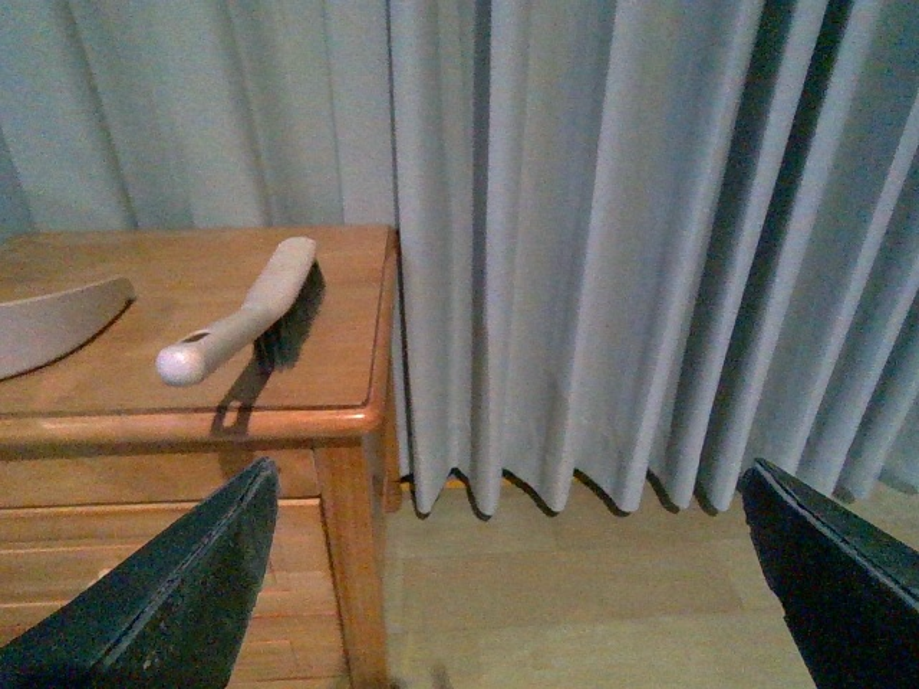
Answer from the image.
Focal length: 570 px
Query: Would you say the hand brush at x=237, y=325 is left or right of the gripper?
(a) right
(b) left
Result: b
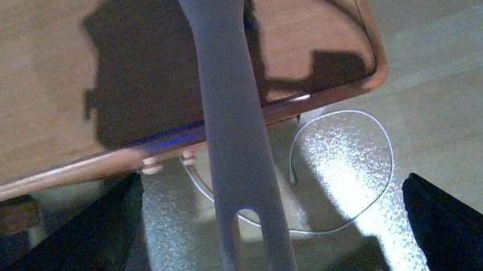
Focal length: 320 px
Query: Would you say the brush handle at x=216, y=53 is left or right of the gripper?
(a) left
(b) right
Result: a
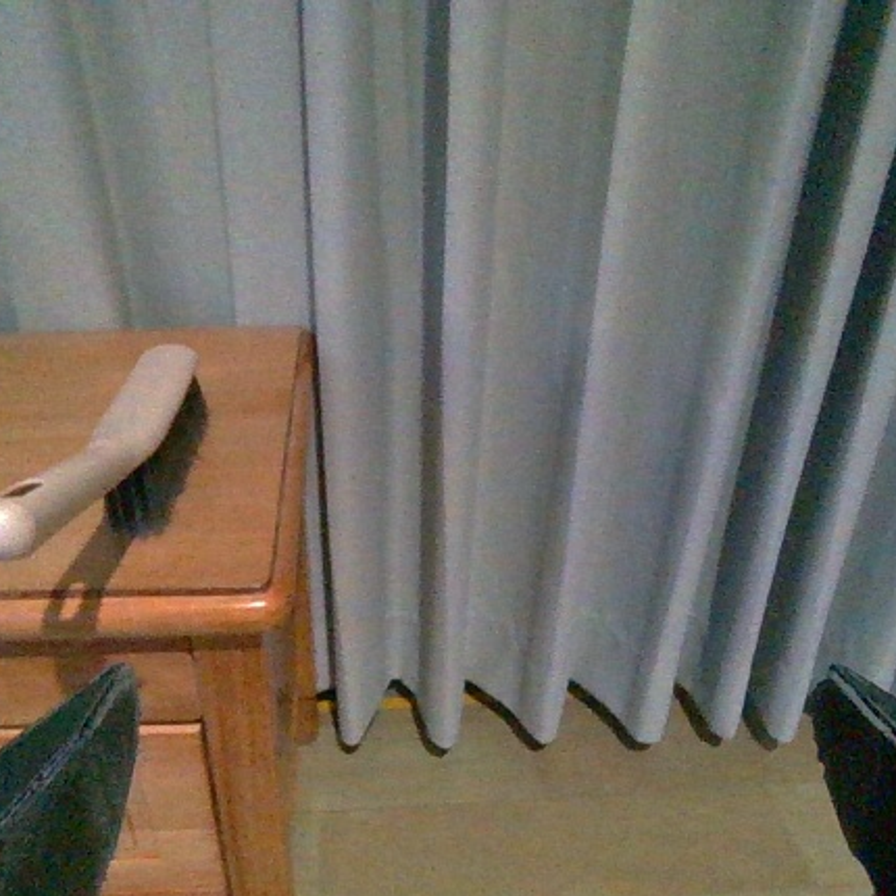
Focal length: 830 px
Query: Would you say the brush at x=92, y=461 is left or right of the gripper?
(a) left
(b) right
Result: a
